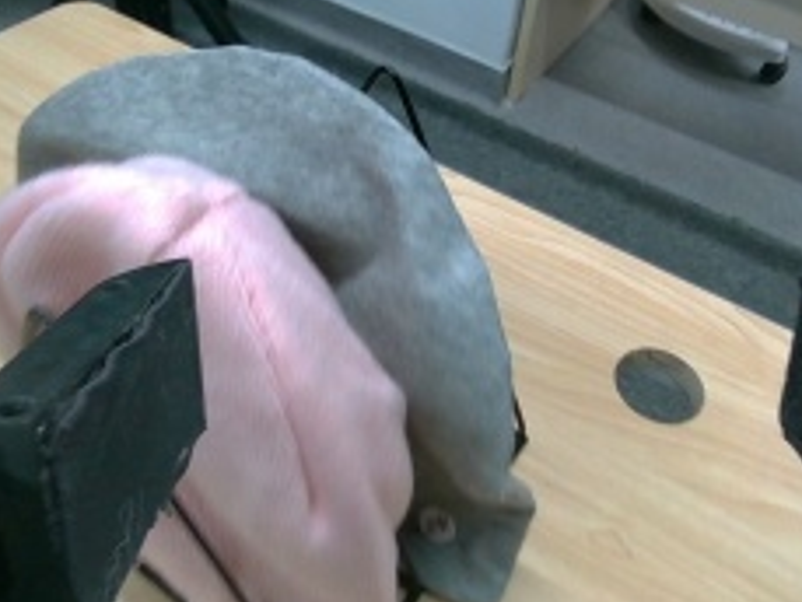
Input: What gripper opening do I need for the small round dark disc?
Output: approx. 49 mm
